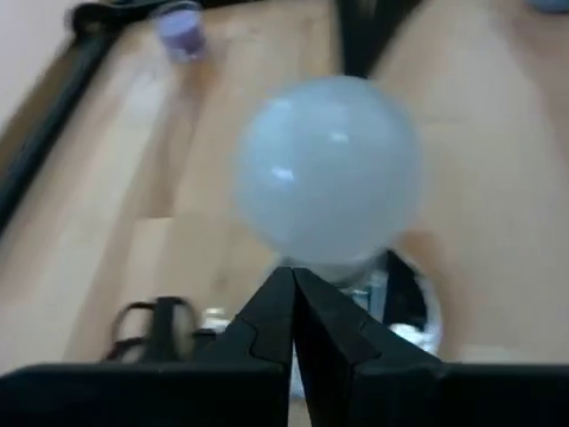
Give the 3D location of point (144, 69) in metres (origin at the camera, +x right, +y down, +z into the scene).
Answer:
(-0.157, -0.161, 0.419)

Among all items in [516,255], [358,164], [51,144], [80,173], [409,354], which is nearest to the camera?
[409,354]

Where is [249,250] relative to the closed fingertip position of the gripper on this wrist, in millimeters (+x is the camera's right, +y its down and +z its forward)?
(-26, 5, 145)

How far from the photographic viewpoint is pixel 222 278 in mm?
245

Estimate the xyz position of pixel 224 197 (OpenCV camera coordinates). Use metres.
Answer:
(-0.045, -0.012, 0.287)

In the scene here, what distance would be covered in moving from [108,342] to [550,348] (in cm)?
24.2

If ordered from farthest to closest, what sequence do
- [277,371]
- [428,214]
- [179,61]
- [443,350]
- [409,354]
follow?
1. [179,61]
2. [428,214]
3. [443,350]
4. [409,354]
5. [277,371]

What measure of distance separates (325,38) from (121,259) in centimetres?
29.3

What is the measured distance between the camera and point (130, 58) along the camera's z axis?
43.9cm

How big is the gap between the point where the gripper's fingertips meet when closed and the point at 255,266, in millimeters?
140

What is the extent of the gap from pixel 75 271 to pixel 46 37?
1.357ft

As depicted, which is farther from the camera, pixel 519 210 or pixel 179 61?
pixel 179 61

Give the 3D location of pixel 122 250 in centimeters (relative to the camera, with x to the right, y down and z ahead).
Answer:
(-11.8, 2.7, 27.0)

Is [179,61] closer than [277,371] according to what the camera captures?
No

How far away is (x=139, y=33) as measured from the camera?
47.5cm

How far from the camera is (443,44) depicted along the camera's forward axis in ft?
1.173

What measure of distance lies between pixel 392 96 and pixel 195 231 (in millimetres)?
196

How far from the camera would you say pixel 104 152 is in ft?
1.122

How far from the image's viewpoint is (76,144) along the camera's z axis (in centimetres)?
35.7

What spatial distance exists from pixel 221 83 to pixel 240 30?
0.099m

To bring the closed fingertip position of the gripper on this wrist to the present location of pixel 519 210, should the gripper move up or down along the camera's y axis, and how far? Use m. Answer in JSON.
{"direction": "up", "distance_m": 0.022}

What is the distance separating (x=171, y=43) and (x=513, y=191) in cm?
34.6

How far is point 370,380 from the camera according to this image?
5.4cm

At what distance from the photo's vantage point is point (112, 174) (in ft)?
1.054

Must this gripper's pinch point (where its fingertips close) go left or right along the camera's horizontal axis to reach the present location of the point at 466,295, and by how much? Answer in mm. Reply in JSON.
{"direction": "right", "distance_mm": 97}

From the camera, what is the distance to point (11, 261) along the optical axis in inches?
11.01

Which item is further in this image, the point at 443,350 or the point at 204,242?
the point at 204,242
